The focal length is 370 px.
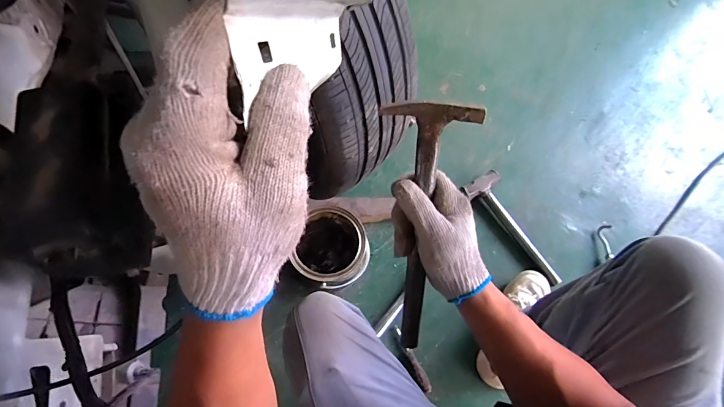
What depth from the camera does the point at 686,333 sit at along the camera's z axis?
42.3cm

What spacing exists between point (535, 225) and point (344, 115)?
2.225 ft

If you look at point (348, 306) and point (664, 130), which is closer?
point (348, 306)

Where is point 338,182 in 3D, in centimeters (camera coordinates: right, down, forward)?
(-4.1, -3.7, 65.8)

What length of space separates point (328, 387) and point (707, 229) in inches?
41.19

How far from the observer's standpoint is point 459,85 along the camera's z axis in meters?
1.142

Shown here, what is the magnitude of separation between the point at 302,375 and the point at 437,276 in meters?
0.332

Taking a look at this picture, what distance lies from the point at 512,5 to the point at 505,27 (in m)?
0.093

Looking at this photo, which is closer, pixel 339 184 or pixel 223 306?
pixel 223 306

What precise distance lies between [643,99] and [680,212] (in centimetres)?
38.0

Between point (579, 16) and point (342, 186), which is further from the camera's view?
point (579, 16)

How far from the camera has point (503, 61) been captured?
47.29 inches

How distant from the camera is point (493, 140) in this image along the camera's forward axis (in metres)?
1.068

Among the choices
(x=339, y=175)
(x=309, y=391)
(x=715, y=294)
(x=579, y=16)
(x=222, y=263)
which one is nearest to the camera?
(x=222, y=263)

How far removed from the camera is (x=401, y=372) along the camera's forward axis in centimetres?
59.6

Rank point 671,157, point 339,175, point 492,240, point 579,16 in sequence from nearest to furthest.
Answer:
point 339,175 → point 492,240 → point 671,157 → point 579,16

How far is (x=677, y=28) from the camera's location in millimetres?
1316

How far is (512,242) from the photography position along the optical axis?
93.4 centimetres

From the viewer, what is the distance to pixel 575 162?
1055 millimetres

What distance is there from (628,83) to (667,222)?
0.469 m

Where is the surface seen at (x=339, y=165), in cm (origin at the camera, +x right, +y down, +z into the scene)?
(-3.6, -6.2, 60.6)

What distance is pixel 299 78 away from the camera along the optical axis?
184mm

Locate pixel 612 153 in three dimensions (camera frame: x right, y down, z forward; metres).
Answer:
(0.716, -0.143, 1.071)
